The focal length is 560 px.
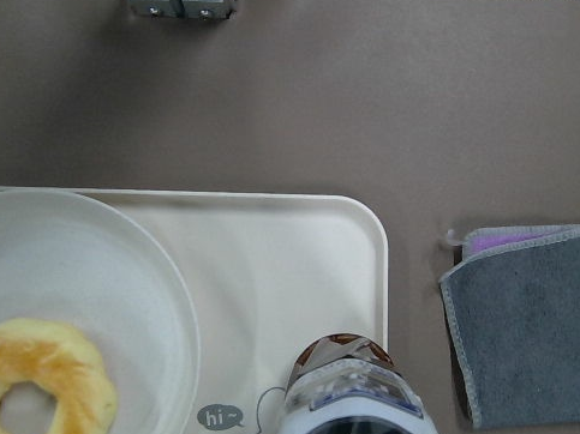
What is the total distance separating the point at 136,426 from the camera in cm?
34.7

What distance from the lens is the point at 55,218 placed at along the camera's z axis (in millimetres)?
357

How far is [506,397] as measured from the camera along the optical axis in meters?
0.346

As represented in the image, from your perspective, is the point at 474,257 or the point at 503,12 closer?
the point at 474,257

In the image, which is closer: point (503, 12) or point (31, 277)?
point (31, 277)

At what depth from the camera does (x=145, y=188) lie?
1.223 ft

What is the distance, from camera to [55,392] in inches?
12.80

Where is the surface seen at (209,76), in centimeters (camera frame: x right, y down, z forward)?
(-5.4, -9.5, 38.3)

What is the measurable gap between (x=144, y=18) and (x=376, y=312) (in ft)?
0.830

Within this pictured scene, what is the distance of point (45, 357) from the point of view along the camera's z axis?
1.064 ft

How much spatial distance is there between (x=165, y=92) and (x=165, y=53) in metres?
0.028

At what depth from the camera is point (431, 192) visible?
373 millimetres

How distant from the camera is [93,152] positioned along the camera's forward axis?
1.232 feet

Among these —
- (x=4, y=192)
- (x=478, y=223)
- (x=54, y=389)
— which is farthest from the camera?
(x=478, y=223)

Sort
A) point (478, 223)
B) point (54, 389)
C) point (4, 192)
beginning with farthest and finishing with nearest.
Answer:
point (478, 223), point (4, 192), point (54, 389)

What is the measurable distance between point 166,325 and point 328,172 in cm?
14.6

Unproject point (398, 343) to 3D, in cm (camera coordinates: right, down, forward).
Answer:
(7.1, 8.3, 35.9)

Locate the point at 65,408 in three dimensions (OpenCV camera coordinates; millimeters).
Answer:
(-130, 111, 323)

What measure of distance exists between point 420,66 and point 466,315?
17.3 centimetres

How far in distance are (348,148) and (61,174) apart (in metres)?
0.191

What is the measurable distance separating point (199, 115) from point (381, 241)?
5.82 inches

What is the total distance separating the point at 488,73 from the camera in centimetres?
38.4

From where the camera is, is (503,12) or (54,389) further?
(503,12)
